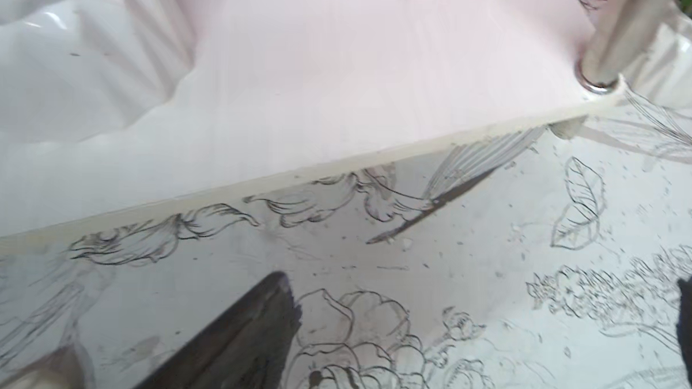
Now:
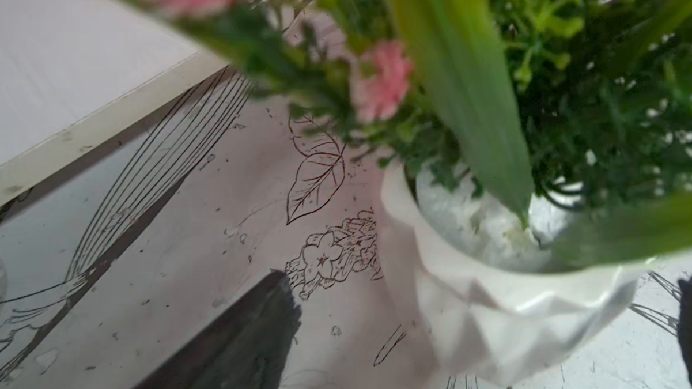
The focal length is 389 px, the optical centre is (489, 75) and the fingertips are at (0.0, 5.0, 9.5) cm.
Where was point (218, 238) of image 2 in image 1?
[507, 227]
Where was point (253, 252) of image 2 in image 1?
[525, 252]
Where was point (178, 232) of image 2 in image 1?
[485, 207]
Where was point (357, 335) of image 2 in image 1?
[581, 367]
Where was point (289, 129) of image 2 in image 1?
[565, 172]
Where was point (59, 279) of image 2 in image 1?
[419, 195]
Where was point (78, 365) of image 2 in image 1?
[420, 259]
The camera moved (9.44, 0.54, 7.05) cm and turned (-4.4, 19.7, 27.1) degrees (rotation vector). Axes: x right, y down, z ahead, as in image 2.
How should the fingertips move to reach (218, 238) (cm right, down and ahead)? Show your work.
In image 1: (507, 227)
Lens distortion: small
With the camera's turn undone = (507, 227) rotated by (4.4, -19.7, -27.1) degrees = (438, 203)
Shift in x = 438 - 218 = 220 px
Pixels from centre = 438 - 489 = -51 px
Depth = (focal length · move right - pixels from centre · move ahead) / shift = (389 · 9.44 - (-51) · 7.05) / 220 = (3672.16 - (-359.55)) / 220 = 4031.71 / 220 = 18.3 cm
Right of the camera ≈ -12.7 cm
Down from the camera ≈ 7.2 cm
From the fingertips = (right, down, depth) - fingertips = (-12.7, 7.2, 18.3) - (0.0, 5.0, 9.5) = (-12.7, 2.2, 8.8) cm
Is that point where the fingertips would close? no
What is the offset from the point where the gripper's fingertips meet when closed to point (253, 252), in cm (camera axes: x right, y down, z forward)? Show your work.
In image 1: (525, 252)
Lens distortion: small
With the camera's turn undone = (525, 252) rotated by (4.4, -19.7, -27.1) degrees = (464, 213)
Shift in x = 464 - 253 = 211 px
Pixels from centre = 464 - 489 = -25 px
Depth = (focal length · move right - pixels from centre · move ahead) / shift = (389 · 9.44 - (-25) · 7.05) / 211 = (3672.16 - (-176.25)) / 211 = 3848.41 / 211 = 18.2 cm
Right of the camera ≈ -11.0 cm
Down from the camera ≈ 7.8 cm
From the fingertips = (right, down, depth) - fingertips = (-11.0, 7.8, 18.2) - (0.0, 5.0, 9.5) = (-11.0, 2.8, 8.7) cm
Is that point where the fingertips would close? no
